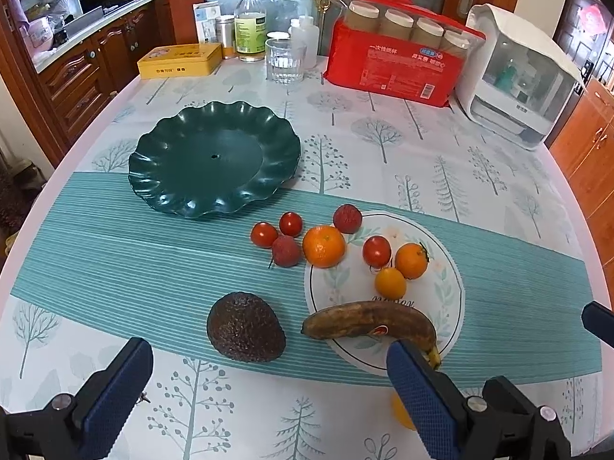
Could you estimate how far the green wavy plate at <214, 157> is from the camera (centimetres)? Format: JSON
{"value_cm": 39.2}

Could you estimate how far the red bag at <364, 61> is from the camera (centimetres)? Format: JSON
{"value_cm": 44.2}

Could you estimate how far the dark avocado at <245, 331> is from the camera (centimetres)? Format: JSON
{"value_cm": 23.4}

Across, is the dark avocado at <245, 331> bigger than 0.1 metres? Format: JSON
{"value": false}

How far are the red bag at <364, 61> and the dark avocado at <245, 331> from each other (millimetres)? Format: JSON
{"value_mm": 527}

